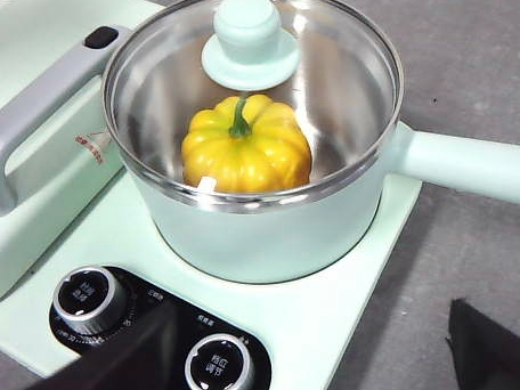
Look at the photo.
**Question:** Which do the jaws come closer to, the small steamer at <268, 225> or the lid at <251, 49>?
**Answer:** the small steamer

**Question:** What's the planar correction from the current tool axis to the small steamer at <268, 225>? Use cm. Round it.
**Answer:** 2 centimetres to the left, then 3 centimetres down

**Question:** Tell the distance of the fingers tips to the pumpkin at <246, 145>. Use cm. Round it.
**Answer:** 19 centimetres

